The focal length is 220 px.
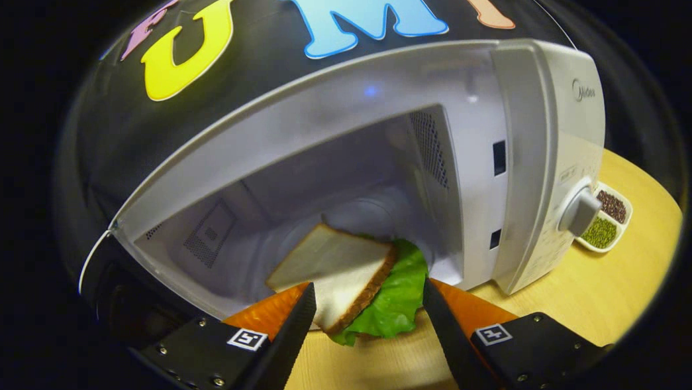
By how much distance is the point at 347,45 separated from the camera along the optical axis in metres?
0.318

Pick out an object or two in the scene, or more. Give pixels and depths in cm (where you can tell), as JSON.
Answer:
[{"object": "sandwich", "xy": [351, 278]}, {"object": "microwave oven", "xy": [469, 152], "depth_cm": 9.1}, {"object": "counter", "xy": [616, 285]}]

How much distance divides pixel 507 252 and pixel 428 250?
0.086 meters

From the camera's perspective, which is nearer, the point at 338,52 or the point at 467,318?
the point at 467,318

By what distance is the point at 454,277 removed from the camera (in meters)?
0.158

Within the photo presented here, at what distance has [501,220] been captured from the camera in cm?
11.6

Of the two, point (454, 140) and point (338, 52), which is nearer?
point (454, 140)

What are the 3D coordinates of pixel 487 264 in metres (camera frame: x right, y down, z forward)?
(0.120, 0.068, 0.143)

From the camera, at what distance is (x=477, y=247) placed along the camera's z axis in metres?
0.129

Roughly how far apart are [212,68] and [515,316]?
0.573m

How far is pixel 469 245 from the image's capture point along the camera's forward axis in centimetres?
12.8

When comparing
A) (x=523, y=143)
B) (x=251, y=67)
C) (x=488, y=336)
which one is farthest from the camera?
(x=251, y=67)

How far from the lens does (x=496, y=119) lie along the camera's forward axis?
8.0cm

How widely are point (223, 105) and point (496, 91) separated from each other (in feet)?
1.470

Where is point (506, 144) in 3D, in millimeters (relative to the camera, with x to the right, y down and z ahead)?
(86, -32, 87)

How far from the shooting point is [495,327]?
0.187 feet

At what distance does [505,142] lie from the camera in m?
0.087

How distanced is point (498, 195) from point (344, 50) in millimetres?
401
